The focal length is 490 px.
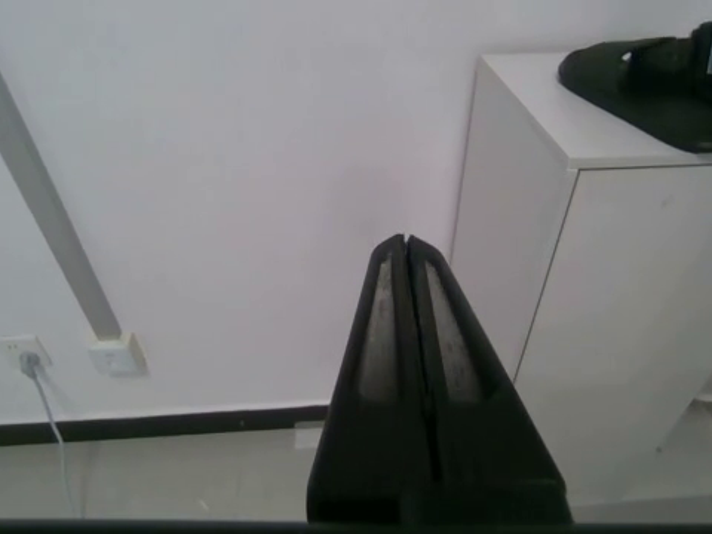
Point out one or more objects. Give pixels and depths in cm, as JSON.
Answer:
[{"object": "black slippers", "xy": [684, 92], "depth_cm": 38.1}, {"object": "cabinet", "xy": [635, 297], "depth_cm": 41.1}]

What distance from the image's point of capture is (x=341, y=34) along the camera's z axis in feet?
1.690

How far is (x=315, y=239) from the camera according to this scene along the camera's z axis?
669 millimetres

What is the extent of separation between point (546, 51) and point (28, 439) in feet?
3.521

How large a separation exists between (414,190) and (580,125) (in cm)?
28.6

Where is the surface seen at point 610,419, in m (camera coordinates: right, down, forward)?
(0.299, 0.179, 0.546)

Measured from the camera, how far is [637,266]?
1.267ft

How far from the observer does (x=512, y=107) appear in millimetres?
427

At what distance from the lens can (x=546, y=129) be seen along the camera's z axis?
0.357m

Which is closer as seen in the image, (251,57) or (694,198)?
(694,198)

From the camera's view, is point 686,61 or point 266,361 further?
point 266,361

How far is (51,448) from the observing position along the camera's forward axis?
2.949 ft

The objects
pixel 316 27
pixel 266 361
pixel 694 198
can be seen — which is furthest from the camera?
pixel 266 361

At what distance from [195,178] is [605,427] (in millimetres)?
588

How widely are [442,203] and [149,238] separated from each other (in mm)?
399

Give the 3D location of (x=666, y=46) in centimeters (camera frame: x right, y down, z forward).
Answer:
(25.3, -18.0, 37.9)

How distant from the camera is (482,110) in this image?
0.511 meters

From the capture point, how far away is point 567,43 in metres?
0.536
